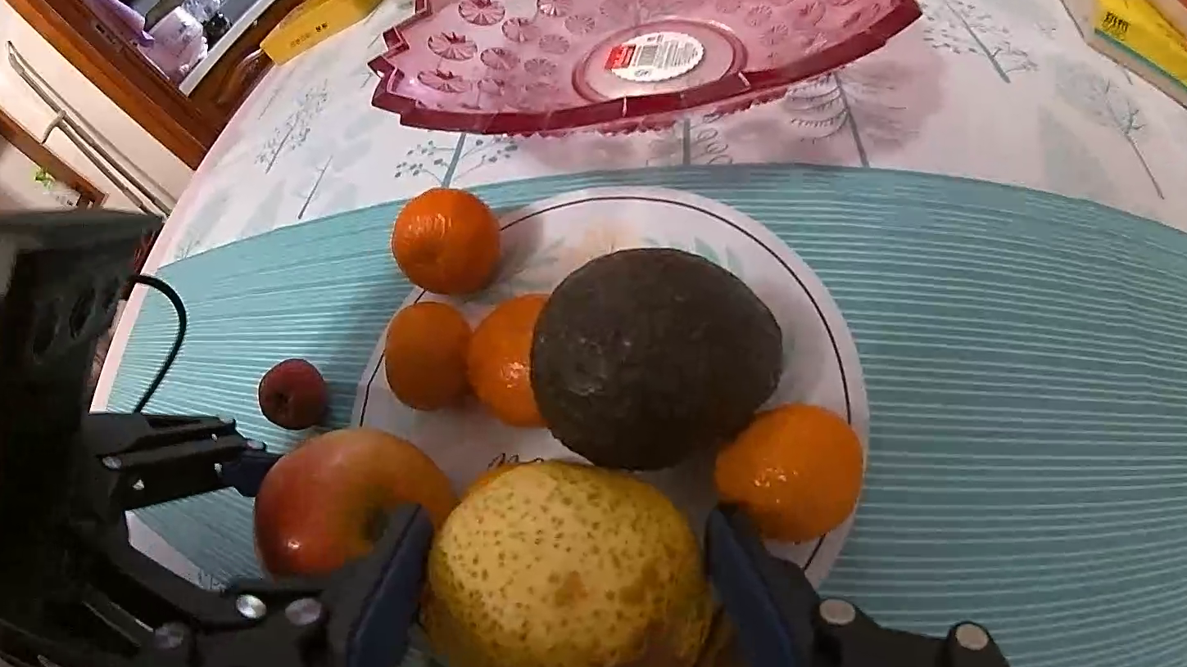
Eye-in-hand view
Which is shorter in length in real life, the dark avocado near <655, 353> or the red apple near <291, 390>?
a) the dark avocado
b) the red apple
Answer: b
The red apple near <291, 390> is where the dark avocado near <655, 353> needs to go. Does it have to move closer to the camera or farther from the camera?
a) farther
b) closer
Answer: a
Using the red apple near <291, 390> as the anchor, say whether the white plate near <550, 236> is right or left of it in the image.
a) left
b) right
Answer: b
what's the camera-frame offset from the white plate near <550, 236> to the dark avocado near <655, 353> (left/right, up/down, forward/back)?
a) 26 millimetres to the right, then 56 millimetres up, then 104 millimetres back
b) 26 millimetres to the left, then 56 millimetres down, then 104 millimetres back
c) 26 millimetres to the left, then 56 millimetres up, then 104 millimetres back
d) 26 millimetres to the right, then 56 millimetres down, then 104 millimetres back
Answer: d
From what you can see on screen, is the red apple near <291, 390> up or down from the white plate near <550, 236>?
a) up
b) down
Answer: b
